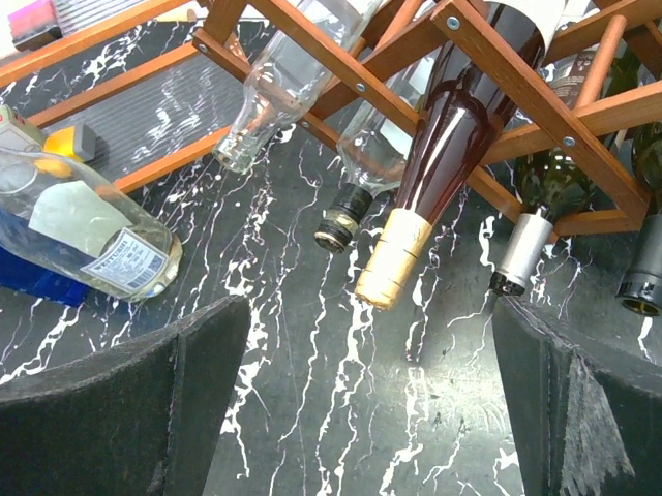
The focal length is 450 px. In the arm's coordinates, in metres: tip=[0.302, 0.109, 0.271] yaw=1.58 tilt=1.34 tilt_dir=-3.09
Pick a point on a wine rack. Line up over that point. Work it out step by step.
Wine rack: pixel (535, 98)
Going straight down, the gripper lands at: (436, 407)
Gap right in the picture ~ 0.083 m
Gap up in the picture ~ 0.148 m
Picture right, in the arm's axes = (cos(yaw), sin(yaw)) = (cos(1.58), sin(1.58)) = (-0.009, 1.000)
Picture up, in the arm's axes = (-sin(yaw), cos(yaw)) = (-1.000, -0.009)
Move = gap right * picture right + gap up * picture up = 0.083 * (-0.009, 1.000) + 0.148 * (-1.000, -0.009) = (-0.149, 0.082) m
Goal = tip + move = (0.302, 0.109) + (-0.149, 0.082) = (0.153, 0.191) m
Distance to move = sqrt((-0.149)**2 + 0.082**2) = 0.170 m
Lined up to begin with (within 0.02 m)? 0.170 >= 0.02, so no
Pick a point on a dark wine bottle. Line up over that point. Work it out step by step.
Dark wine bottle: pixel (442, 155)
Going straight down, the gripper lands at: (436, 407)
Gap right in the picture ~ 0.025 m
Gap up in the picture ~ 0.139 m
Picture right, in the arm's axes = (cos(yaw), sin(yaw)) = (cos(1.58), sin(1.58)) = (-0.009, 1.000)
Picture up, in the arm's axes = (-sin(yaw), cos(yaw)) = (-1.000, -0.009)
Move = gap right * picture right + gap up * picture up = 0.025 * (-0.009, 1.000) + 0.139 * (-1.000, -0.009) = (-0.139, 0.024) m
Goal = tip + move = (0.302, 0.109) + (-0.139, 0.024) = (0.163, 0.133) m
Distance to move = sqrt((-0.139)**2 + 0.024**2) = 0.141 m
Lined up to begin with (within 0.02 m)? 0.141 >= 0.02, so no
